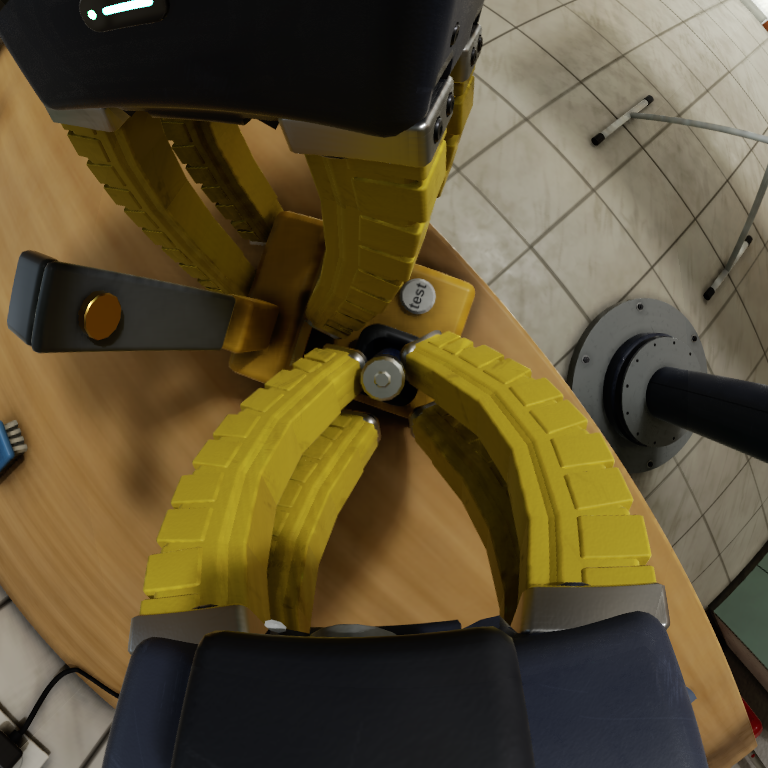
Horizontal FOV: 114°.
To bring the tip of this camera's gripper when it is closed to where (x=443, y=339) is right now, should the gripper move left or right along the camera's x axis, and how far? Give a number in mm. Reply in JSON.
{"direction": "right", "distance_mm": 18}

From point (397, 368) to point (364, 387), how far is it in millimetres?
12

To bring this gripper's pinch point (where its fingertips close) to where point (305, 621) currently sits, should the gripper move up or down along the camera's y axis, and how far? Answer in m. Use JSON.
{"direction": "down", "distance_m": 0.060}

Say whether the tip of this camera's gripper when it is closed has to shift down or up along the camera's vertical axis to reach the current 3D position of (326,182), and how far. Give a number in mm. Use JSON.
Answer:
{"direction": "up", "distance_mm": 43}

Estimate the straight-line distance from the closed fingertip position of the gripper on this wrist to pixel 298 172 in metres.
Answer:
0.132

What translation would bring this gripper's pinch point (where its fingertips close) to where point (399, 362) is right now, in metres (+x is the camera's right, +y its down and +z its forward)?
(0.003, -0.010, -0.021)

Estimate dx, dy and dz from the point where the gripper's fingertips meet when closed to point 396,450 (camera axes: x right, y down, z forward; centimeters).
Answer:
(0.4, 3.1, 5.4)

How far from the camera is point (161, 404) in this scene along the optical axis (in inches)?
8.12

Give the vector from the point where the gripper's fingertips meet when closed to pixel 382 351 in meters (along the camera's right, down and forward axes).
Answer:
(-0.003, -0.016, 0.001)

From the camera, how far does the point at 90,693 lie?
265 mm

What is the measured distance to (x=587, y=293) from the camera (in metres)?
0.997

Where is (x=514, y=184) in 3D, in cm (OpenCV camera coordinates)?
(37.5, -57.3, 96.7)

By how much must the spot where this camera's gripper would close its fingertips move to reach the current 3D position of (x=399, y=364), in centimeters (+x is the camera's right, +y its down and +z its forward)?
(0.3, -1.0, -2.6)

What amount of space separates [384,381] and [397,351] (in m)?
0.040

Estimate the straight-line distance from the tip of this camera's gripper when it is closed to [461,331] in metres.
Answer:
0.051

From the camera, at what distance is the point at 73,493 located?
222 millimetres

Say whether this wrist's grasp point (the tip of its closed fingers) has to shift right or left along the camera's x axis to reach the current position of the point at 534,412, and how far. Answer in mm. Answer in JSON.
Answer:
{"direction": "right", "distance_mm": 35}

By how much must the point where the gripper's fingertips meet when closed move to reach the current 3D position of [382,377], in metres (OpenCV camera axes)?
(-0.003, -0.005, -0.027)

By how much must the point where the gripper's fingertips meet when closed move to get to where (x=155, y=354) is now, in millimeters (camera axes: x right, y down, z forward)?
(-138, -21, 55)
